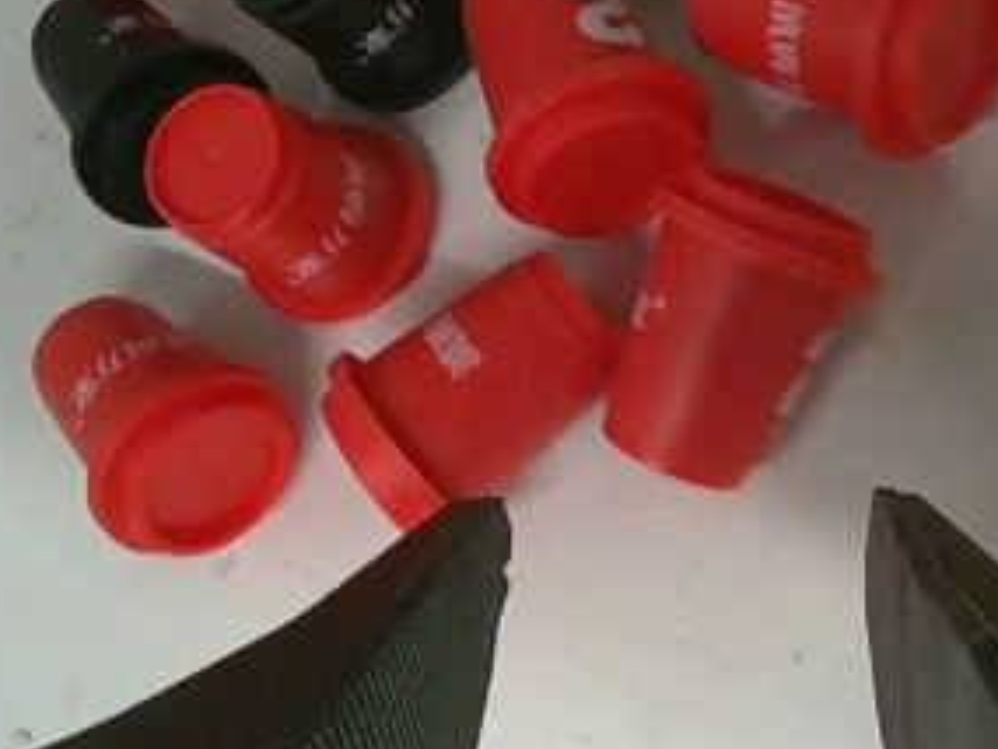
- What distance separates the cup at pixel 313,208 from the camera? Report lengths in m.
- 0.217 meters
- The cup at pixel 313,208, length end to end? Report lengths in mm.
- 48 millimeters
